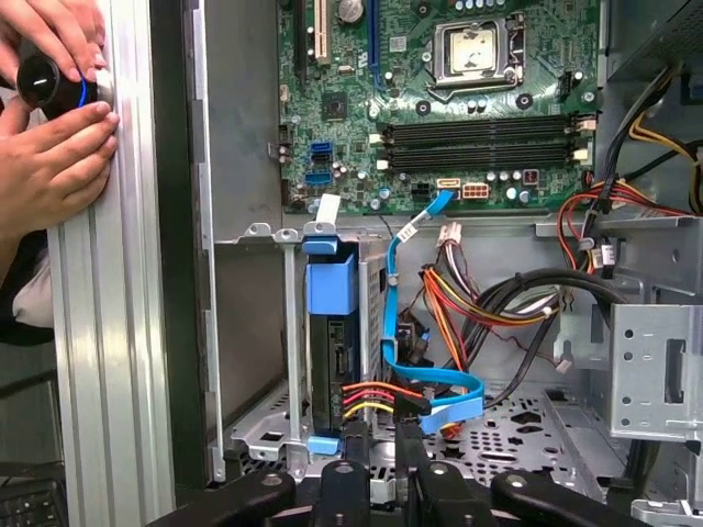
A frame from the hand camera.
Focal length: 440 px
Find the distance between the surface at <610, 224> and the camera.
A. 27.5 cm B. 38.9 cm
A.
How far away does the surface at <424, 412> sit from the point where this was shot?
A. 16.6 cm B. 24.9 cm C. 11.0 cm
A.
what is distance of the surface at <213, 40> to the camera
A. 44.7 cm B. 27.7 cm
B.
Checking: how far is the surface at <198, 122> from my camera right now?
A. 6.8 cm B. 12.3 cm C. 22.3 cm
C.
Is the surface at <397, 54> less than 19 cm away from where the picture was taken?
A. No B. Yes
A.
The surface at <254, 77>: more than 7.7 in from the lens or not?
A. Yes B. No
A.
